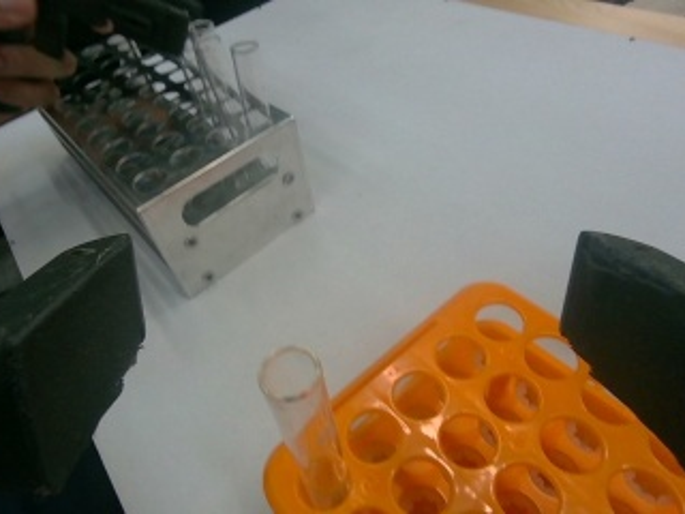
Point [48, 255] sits 12.7 in from the camera.
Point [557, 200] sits 11.5 in from the camera.
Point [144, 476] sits 8.2 in from the camera.
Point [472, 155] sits 13.1 in from the camera.
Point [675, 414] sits 2.9 in from the camera.
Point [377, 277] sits 10.6 in from the camera.
